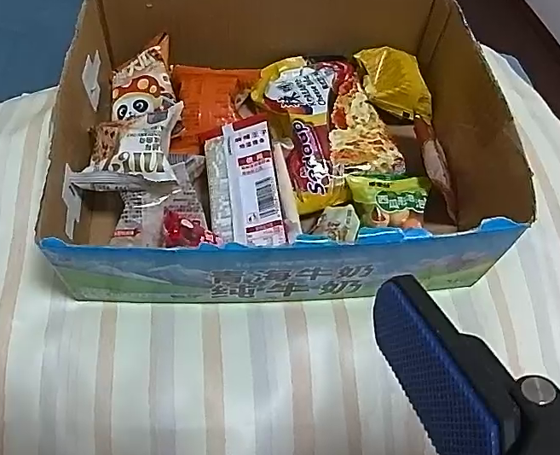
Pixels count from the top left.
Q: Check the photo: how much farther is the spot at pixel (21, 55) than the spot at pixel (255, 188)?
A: 52.2 cm
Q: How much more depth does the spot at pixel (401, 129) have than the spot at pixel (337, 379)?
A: 10.8 cm
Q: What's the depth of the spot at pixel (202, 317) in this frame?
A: 40.2 cm
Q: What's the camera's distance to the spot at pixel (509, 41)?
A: 193.9 cm
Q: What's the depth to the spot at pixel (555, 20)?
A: 189.8 cm
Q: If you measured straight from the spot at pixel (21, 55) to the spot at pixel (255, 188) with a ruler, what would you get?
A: 79.3 cm
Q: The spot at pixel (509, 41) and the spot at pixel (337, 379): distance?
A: 199.1 cm
